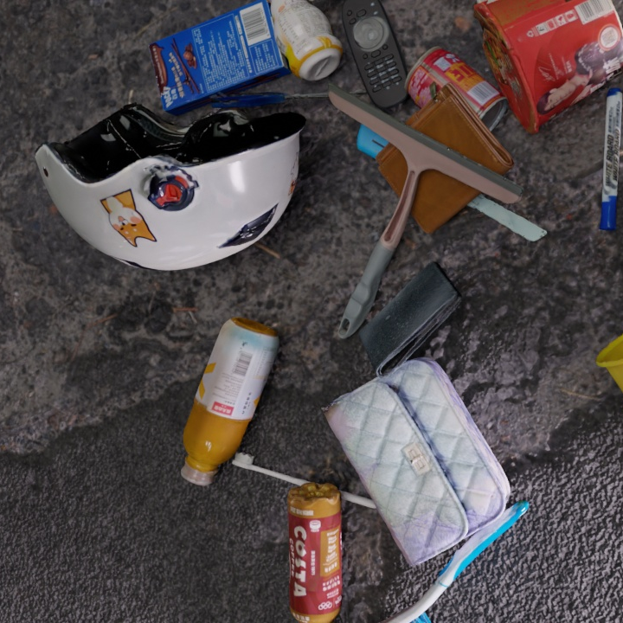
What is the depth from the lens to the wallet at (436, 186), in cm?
81.8
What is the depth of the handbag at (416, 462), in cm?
83.4
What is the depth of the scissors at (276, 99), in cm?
87.0
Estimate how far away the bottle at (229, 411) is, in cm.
89.1
